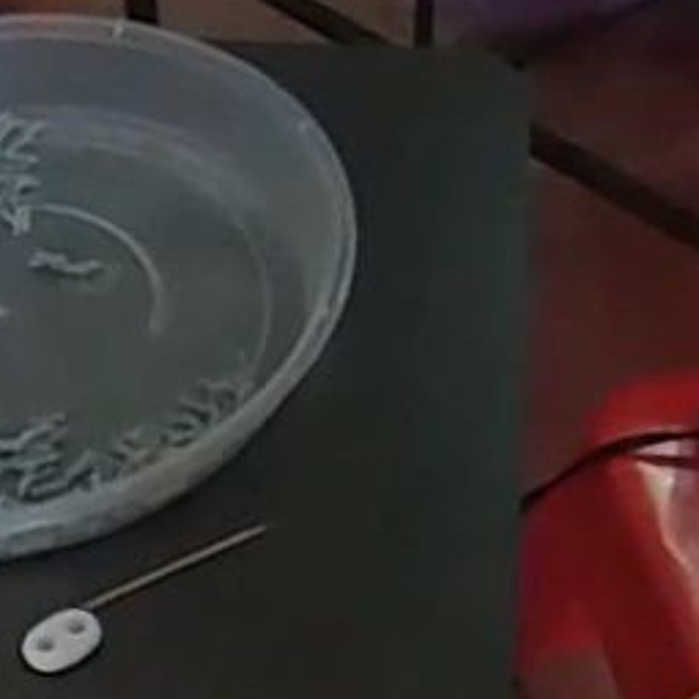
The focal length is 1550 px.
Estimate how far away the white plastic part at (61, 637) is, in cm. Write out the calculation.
Edges: (23, 661), (99, 620)
Real size ≈ 2.4 cm
Apparent size = √((99 - 23)² + (661 - 620)²) = 86 px
Distance from the camera = focal length × real size / apparent size = 1550 × 2.4 / 86 = 43.3 cm
